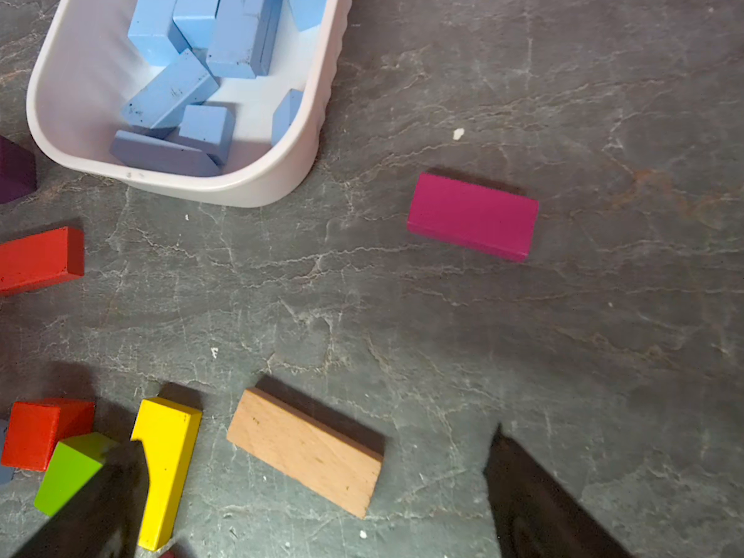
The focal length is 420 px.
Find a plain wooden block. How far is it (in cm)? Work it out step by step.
Position in the image: (306, 449)
Edge pixels: (235, 412), (374, 488)
Apparent size = √((374 - 235)² + (488 - 412)²) = 158 px
Real size ≈ 7.4 cm
Distance from the camera = focal length · real size / apparent size = 420 · 7.4 / 158 = 19.7 cm
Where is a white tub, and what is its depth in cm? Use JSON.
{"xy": [173, 185], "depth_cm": 19.7}
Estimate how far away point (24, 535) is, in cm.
23.4
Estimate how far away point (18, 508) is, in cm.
23.9
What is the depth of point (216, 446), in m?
0.226
